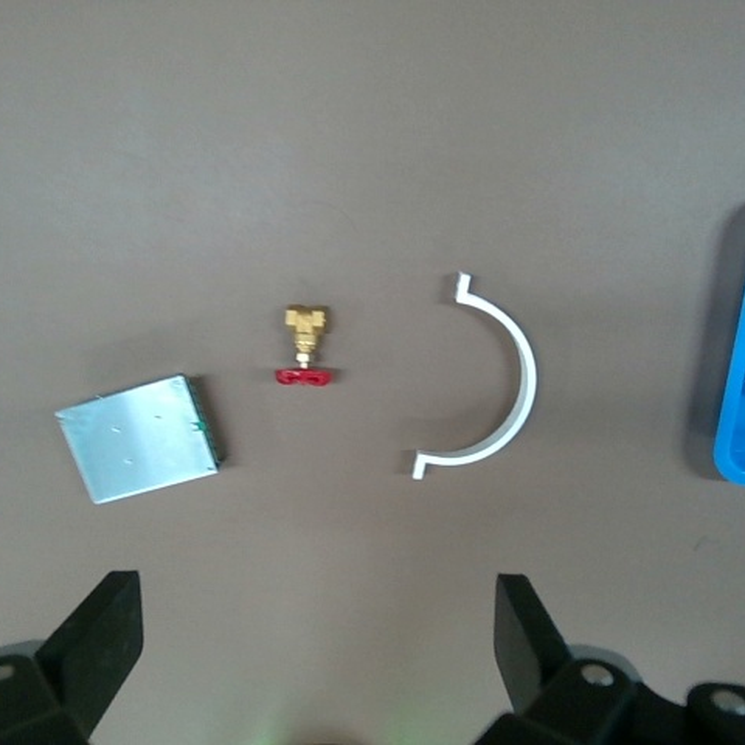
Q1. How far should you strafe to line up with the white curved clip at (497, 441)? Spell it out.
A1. six inches right

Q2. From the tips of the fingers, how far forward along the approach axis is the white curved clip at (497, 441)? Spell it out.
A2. sixteen inches

